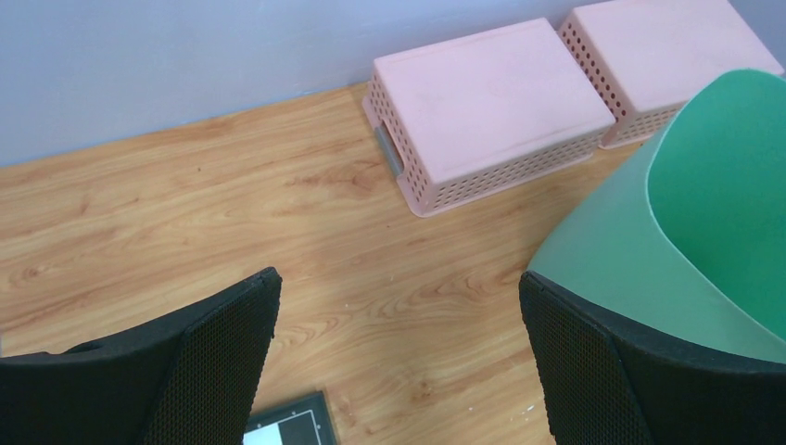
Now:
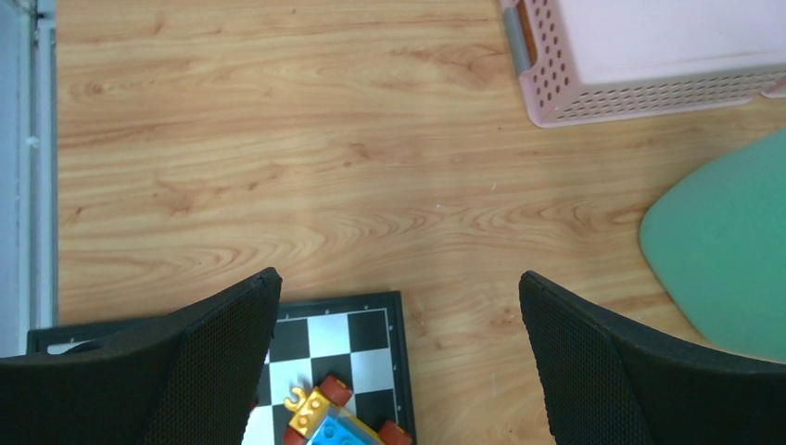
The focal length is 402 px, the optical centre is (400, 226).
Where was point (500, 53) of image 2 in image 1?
[377, 164]
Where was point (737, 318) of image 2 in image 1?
hidden
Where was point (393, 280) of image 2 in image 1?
[316, 381]
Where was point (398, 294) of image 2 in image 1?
[320, 394]
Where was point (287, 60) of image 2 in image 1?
[198, 211]
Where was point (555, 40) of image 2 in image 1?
[410, 151]
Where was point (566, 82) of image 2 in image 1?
[425, 182]
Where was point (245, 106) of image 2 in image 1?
[166, 257]
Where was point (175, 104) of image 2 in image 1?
[105, 269]
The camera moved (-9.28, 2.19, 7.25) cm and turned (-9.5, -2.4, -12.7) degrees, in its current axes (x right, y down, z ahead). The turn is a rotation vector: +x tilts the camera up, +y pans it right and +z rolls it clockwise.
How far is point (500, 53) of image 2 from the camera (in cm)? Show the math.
In image 1: (377, 164)
Lens distortion: small
With the camera's turn undone = (377, 164) rotated by (9.5, 2.4, 12.7) degrees = (415, 92)
Disparity in x = 415 − 500 = -85 px
Pixels from centre = 415 − 400 = 15 px
Depth = (focal length × move right − pixels from centre × move ahead) ÷ disparity = (402 × (-9.28) − 15 × 7.25) ÷ (-85) = (-3730.56 − 108.75) ÷ (-85) = -3839.31 ÷ (-85) = 45.2 cm
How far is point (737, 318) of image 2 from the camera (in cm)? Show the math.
In image 1: hidden, so can't triangulate
Depth by eye ≈ 35.2 cm
